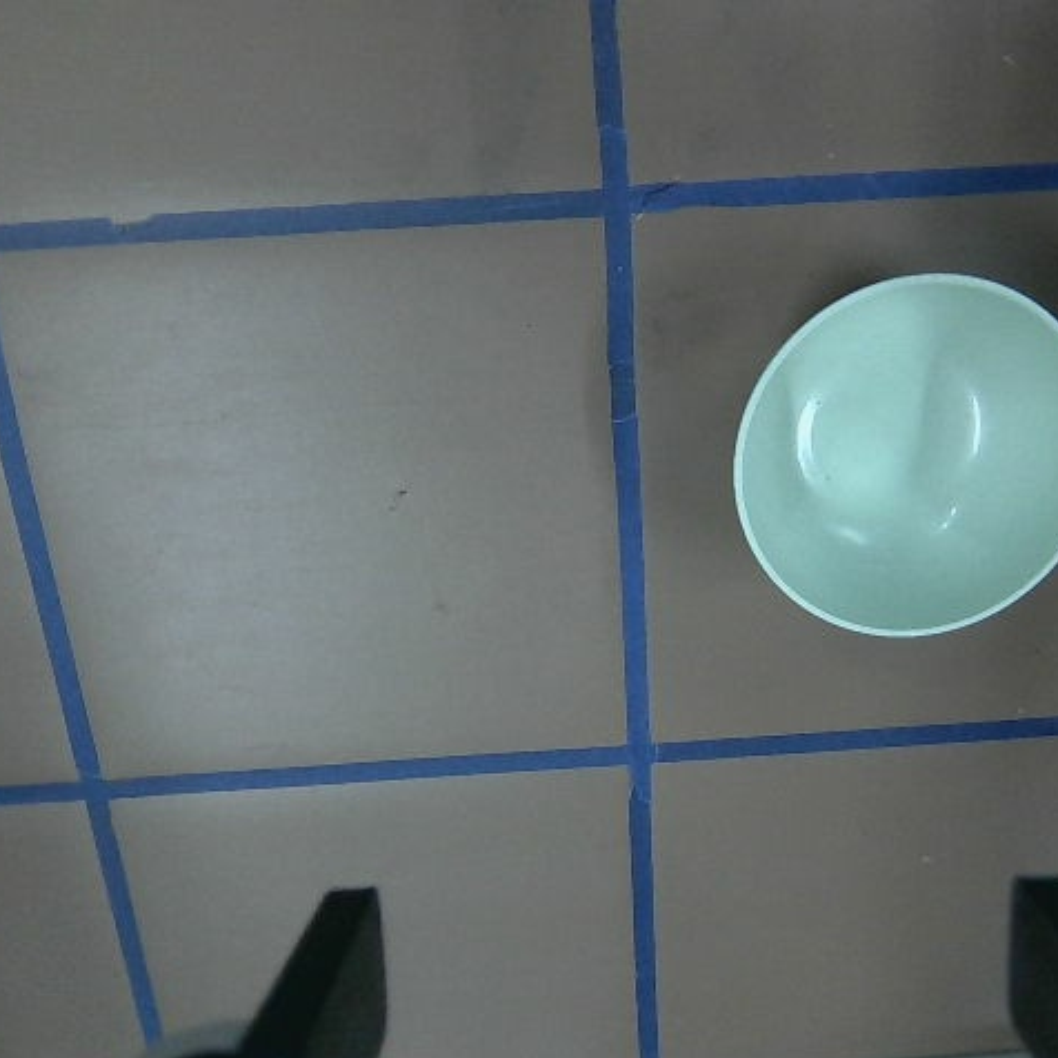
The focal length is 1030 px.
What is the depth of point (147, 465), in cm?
41.7
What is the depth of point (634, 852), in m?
0.486
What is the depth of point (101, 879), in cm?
48.0
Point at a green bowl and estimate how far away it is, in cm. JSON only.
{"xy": [916, 465], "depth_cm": 42.2}
